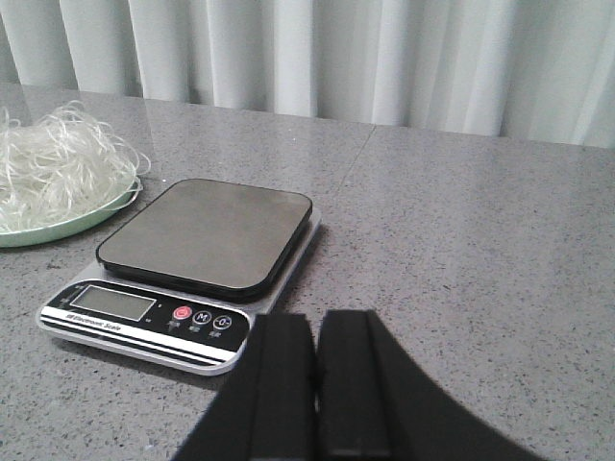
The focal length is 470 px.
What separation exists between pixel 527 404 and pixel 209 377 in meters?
0.190

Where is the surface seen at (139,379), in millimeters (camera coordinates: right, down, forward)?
(-101, 99, 293)

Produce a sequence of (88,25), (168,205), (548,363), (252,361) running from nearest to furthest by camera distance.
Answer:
1. (252,361)
2. (548,363)
3. (168,205)
4. (88,25)

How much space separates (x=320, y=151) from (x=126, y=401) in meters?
0.406

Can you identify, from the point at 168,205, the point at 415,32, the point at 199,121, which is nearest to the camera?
the point at 168,205

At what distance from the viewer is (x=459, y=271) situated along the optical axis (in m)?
0.390

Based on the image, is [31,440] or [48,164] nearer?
[31,440]

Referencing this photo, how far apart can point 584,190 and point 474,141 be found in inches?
6.44

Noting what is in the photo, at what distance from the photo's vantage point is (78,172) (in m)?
0.432

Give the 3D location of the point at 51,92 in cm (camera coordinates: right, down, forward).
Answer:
(-43.9, -22.0, 82.8)

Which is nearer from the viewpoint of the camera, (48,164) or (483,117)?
(48,164)

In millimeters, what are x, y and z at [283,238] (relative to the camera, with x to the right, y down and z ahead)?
(-16, 15, 366)

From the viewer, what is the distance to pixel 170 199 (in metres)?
0.420

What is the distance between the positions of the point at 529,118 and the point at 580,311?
0.397m

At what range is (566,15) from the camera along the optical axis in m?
0.591

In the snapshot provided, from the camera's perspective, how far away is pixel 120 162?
0.483 m

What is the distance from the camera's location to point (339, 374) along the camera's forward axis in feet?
0.285

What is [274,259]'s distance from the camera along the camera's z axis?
0.343 m

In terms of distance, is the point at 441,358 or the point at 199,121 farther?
the point at 199,121

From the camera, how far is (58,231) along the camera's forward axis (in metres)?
0.416

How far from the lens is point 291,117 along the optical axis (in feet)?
2.378

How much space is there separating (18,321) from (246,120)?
0.452 metres

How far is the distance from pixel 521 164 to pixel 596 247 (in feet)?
0.589
